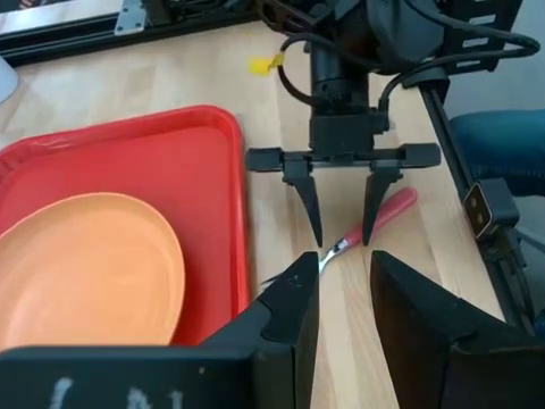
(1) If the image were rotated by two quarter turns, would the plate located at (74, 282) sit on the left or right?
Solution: right
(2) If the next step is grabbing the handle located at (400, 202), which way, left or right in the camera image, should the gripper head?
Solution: right
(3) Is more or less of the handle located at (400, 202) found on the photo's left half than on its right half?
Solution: less
